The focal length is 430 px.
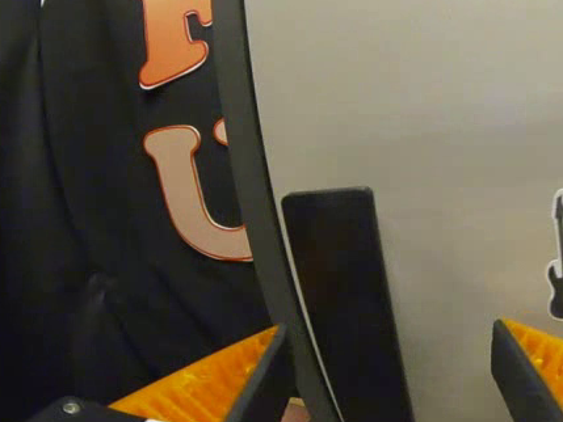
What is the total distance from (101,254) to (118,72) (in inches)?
16.98

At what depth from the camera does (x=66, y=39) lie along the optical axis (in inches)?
32.66

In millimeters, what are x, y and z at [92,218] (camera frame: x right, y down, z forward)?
(-412, 31, 872)

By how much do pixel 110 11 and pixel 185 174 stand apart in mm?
441

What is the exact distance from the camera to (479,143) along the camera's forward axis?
0.14 metres

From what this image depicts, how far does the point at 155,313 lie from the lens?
0.88 m

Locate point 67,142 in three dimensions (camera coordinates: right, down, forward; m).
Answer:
(-0.482, -0.149, 0.861)

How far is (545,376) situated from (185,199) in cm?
75.5

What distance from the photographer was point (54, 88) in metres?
0.86

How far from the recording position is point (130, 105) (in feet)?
2.63

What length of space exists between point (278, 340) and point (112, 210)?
0.80m

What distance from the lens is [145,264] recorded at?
86.9 centimetres

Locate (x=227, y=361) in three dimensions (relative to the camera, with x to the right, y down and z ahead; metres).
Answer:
(-0.019, 0.054, 0.127)

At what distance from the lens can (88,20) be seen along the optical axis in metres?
0.79

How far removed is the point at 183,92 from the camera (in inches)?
29.97

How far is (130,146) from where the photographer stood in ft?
2.68
